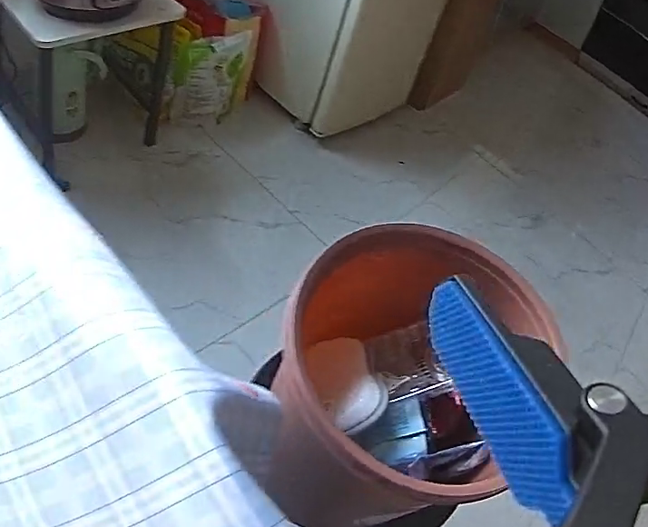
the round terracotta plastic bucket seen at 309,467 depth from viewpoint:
44 cm
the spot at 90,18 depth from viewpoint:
103 cm
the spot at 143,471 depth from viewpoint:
26 cm
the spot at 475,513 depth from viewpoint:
109 cm
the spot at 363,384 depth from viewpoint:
49 cm
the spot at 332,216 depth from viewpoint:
152 cm
